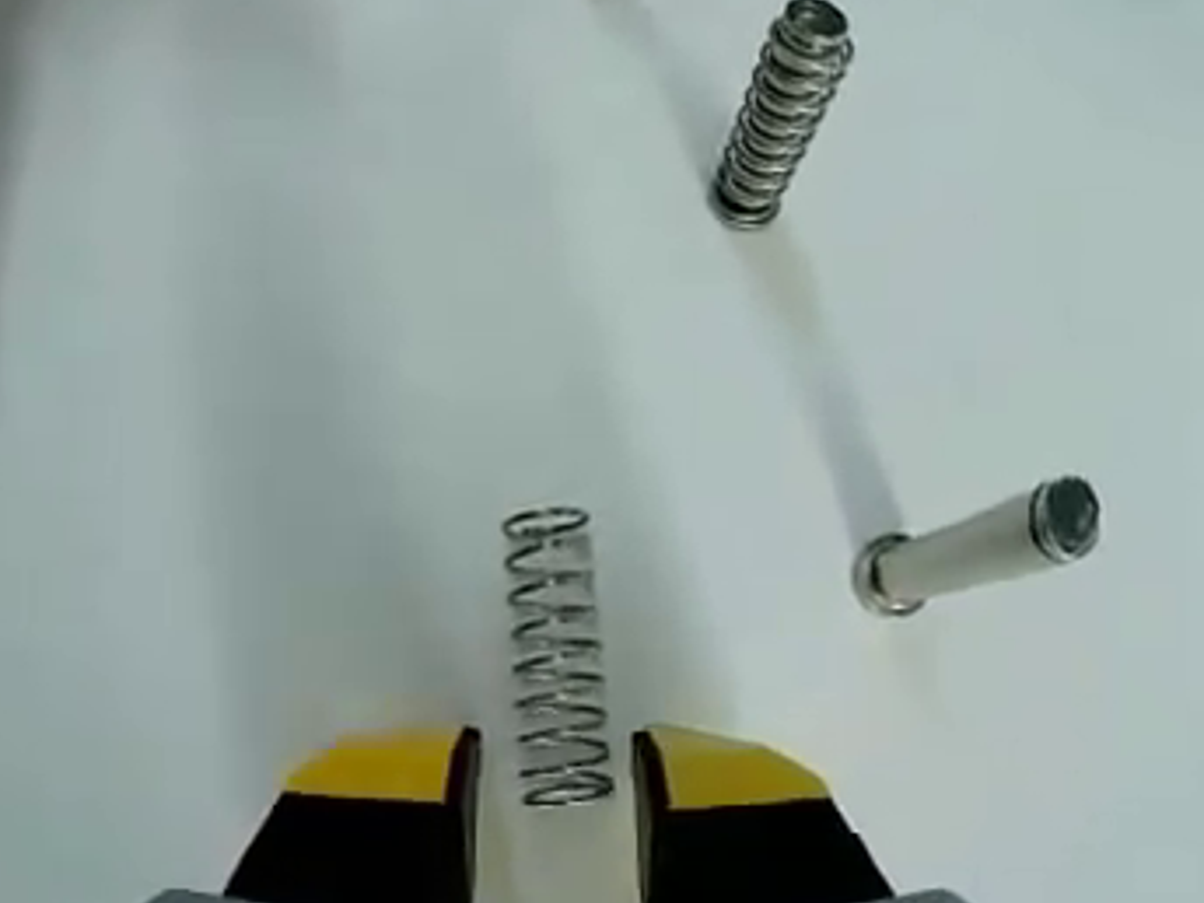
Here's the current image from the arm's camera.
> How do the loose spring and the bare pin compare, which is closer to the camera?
The bare pin
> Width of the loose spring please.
About 16 millimeters
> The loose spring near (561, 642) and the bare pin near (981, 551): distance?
About 71 millimeters
